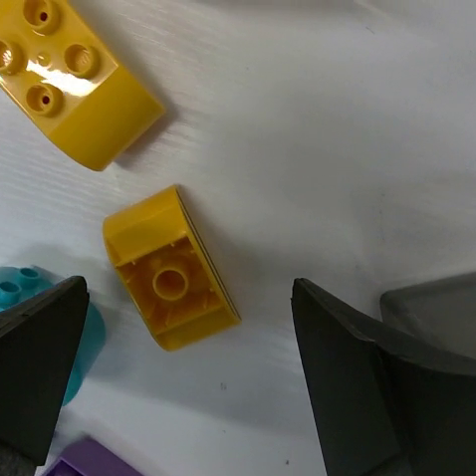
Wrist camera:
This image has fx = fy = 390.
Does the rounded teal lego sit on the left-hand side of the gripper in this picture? Yes.
